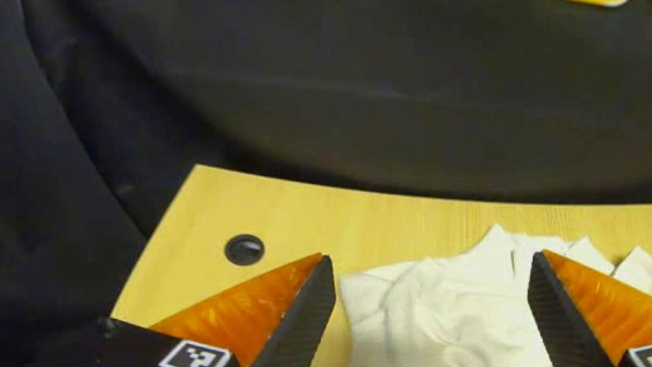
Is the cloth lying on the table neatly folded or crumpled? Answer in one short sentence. The cloth is crumpled.
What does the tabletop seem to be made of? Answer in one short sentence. The tabletop seems to be made of light wood or a wood-look material.
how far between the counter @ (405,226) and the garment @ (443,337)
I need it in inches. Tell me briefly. ~6.7 inches
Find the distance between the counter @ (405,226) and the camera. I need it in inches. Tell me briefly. 19.3 inches from the camera.
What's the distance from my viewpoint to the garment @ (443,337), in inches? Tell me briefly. Close to 14.5 inches.
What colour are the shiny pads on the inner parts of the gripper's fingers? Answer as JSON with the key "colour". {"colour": "orange"}
